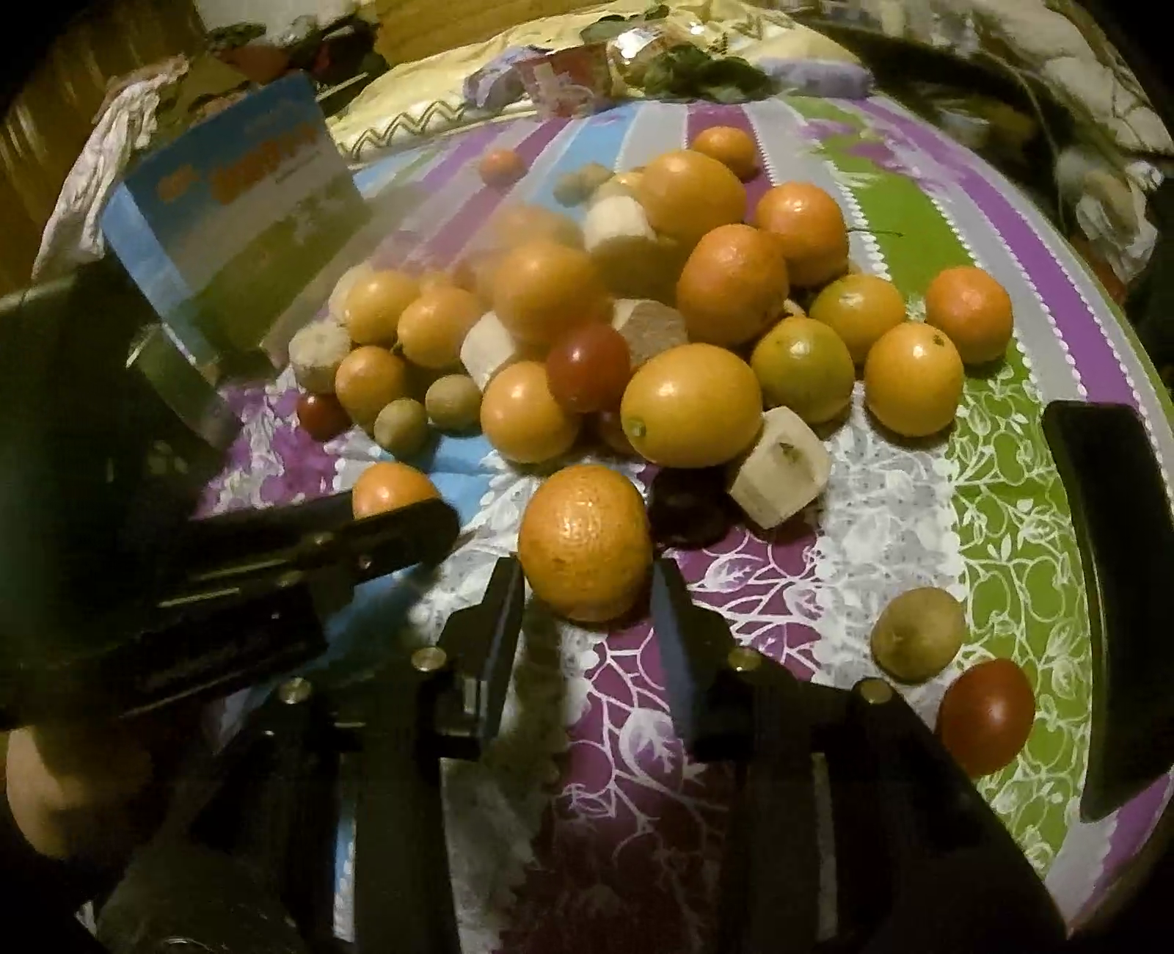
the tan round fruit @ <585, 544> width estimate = 1.4 inches
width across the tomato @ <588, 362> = 1.0 inches
